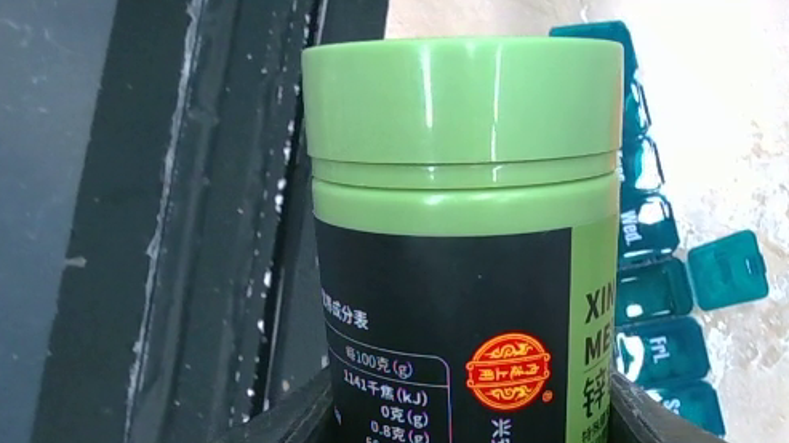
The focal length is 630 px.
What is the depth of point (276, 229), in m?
0.32
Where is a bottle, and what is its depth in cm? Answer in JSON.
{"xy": [463, 152], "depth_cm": 7.9}
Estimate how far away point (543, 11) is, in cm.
32.6
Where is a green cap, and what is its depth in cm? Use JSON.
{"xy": [471, 99], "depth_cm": 7.7}
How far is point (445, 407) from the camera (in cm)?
9.0
